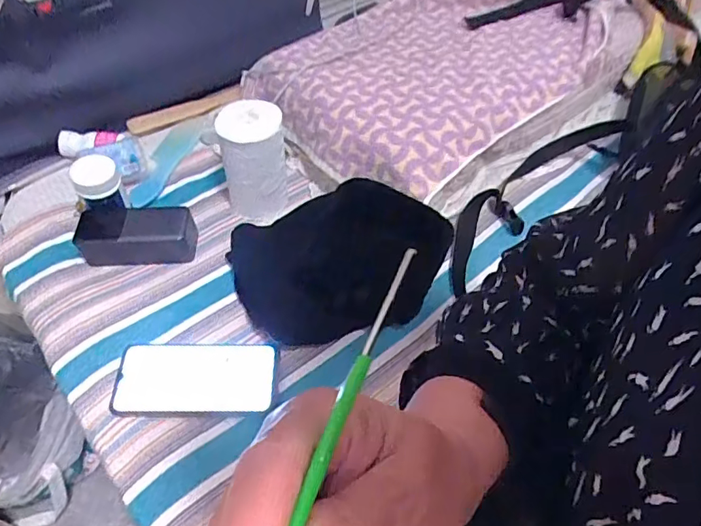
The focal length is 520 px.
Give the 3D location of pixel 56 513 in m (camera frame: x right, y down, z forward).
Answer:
(-0.526, 0.448, 0.930)

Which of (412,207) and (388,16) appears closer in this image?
(412,207)

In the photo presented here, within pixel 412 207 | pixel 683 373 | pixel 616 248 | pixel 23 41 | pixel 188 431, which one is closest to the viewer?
pixel 683 373

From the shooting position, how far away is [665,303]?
21.2cm

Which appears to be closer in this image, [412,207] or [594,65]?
[412,207]

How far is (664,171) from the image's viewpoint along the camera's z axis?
0.802 ft

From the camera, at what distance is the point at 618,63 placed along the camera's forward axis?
0.93m

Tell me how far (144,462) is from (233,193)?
33.6 cm

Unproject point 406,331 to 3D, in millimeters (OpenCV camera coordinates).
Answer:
(64, 78, 595)

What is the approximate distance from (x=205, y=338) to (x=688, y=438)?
48.2cm

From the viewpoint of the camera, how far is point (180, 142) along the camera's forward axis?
0.82 meters

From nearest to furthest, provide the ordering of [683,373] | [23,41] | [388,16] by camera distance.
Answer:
[683,373] < [23,41] < [388,16]

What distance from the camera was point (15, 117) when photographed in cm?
70.6

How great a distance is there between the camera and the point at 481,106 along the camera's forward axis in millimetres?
699

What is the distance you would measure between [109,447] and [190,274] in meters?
0.22

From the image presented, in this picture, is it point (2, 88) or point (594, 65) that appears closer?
point (2, 88)

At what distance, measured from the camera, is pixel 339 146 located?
67.9 centimetres

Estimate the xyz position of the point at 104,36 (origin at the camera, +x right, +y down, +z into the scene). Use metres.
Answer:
(-0.382, -0.350, 0.805)

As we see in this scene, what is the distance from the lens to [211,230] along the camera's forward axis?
687mm

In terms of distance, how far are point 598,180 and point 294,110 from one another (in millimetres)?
476

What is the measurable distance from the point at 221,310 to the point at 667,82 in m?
1.00

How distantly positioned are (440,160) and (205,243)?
0.32 metres

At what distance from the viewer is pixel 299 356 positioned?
0.56 metres
